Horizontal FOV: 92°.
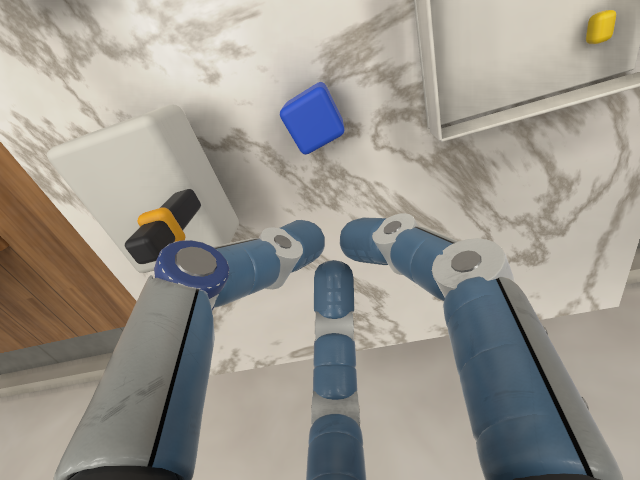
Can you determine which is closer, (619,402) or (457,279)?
(457,279)

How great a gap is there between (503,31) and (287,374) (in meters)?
1.504

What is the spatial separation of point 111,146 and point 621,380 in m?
1.559

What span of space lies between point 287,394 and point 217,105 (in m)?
1.373

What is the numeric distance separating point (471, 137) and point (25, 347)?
2.579 m

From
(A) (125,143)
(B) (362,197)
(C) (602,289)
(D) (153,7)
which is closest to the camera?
(A) (125,143)

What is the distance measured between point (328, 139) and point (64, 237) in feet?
5.355

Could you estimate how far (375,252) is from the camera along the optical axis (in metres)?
0.113

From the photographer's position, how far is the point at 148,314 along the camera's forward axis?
6.4 centimetres

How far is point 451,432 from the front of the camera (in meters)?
1.081

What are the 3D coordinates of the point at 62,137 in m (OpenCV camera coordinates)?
(-0.269, -0.107, 0.320)

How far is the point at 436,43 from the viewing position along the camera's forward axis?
0.264m

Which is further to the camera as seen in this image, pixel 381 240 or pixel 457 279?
pixel 381 240

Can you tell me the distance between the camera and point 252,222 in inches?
14.58

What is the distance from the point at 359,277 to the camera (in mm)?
413

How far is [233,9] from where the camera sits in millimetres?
258

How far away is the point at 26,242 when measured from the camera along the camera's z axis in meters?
1.421

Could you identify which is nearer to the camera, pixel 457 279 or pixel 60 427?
pixel 457 279

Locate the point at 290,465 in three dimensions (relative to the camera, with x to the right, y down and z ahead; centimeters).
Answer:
(-11.0, 84.4, 114.7)

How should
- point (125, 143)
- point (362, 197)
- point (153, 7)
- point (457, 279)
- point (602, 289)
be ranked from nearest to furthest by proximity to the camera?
point (457, 279), point (125, 143), point (153, 7), point (362, 197), point (602, 289)

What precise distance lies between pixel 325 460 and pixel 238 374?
5.399 feet

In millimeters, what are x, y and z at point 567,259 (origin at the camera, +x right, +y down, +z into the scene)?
(314, 25, 389)

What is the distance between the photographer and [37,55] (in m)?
0.280
